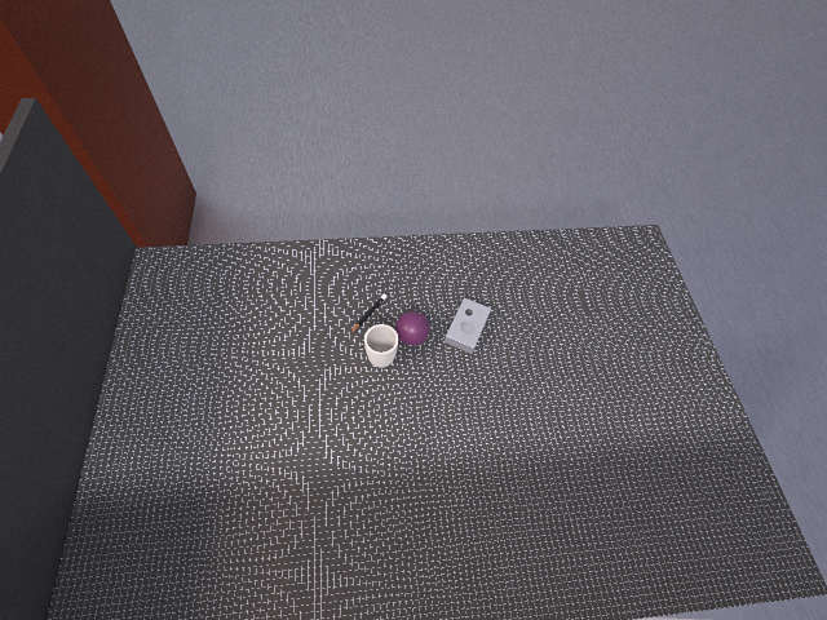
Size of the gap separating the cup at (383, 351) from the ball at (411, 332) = 0.4 inches
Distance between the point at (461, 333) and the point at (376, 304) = 7.2 inches
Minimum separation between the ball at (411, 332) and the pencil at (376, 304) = 2.5 inches
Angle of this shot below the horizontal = 59°
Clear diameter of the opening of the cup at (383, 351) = 2.1 inches
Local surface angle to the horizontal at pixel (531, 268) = 0°
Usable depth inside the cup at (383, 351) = 2.5 inches
